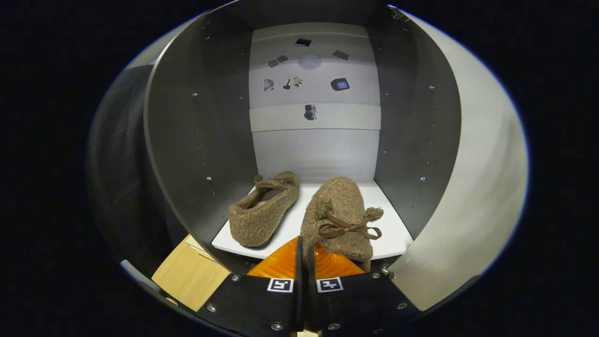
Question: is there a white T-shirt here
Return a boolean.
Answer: False

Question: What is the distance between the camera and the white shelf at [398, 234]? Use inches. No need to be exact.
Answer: 8 inches

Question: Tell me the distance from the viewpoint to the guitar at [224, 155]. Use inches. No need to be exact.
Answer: I can't spot any guitar.

